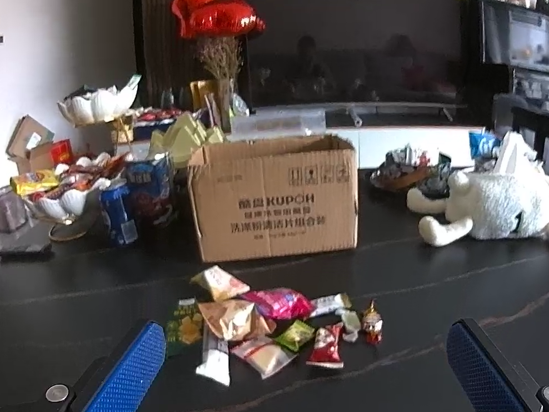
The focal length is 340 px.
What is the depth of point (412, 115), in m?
1.789
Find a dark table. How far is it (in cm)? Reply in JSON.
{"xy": [495, 279], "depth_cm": 41.9}
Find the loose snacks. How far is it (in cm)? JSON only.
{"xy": [295, 336], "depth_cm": 33.9}
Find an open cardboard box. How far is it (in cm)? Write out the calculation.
Location: (277, 199)
Opposite edges: (190, 205), (357, 190)
Size in pixels = sqrt((357 - 190)^2 + (205 - 190)^2) = 168 px
True size ≈ 23.1 cm
Distance from the camera = focal length * true size / size in pixels = 340 * 23.1 / 168 = 46.8 cm
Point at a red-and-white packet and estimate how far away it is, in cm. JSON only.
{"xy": [327, 344], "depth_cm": 32.1}
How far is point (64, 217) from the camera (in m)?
0.535
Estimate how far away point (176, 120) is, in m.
0.685
